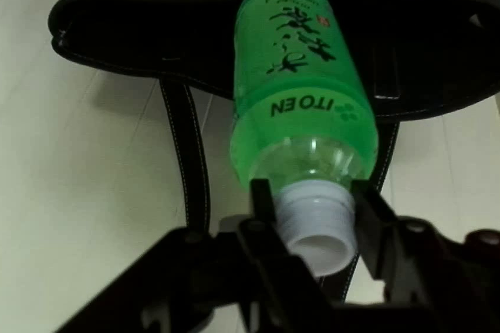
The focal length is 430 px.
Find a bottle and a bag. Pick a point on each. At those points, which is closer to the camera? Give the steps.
Bottle: at (304, 141), depth ≈ 16.5 cm
Bag: at (445, 43), depth ≈ 47.7 cm
Depths: 16.5 < 47.7
Closer to the camera: bottle
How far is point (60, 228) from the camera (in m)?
0.49
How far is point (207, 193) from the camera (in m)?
0.51
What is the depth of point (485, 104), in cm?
69.8
